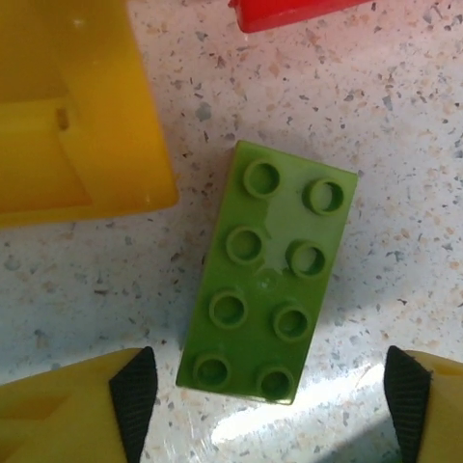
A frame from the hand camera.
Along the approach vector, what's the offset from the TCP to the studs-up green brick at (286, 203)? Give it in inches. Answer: 0.7 inches.
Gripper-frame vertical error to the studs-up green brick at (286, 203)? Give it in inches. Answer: Up 1.5 inches.
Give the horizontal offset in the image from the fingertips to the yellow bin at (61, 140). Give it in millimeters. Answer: Left 35 millimeters.
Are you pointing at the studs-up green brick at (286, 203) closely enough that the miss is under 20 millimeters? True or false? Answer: False.
